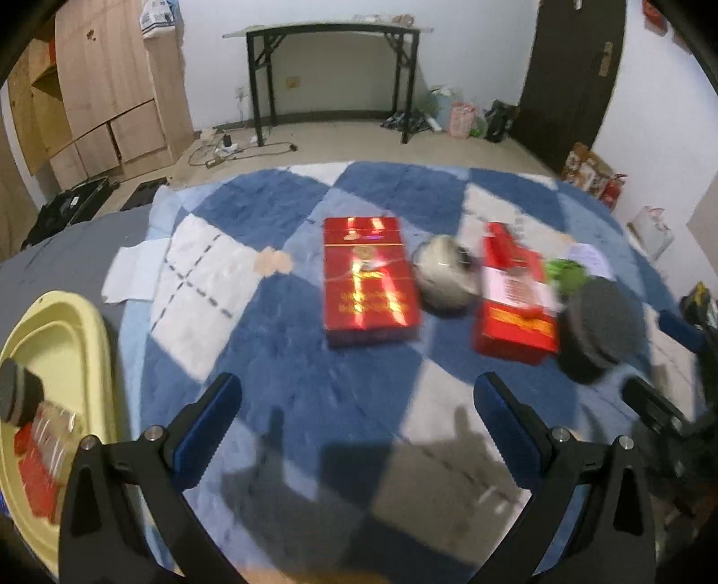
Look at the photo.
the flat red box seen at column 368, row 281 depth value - 16.6 centimeters.
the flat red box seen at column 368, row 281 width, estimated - 5.6 centimeters.
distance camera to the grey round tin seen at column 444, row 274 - 15.9 centimeters.
